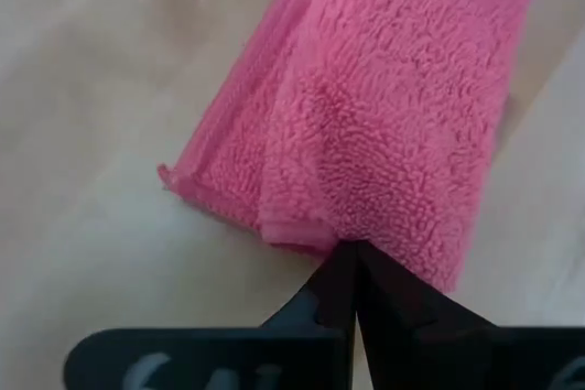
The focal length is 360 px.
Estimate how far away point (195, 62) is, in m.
0.11
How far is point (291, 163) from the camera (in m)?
0.10
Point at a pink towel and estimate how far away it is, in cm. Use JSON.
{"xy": [340, 147], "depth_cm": 9.8}
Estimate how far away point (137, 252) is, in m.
0.10
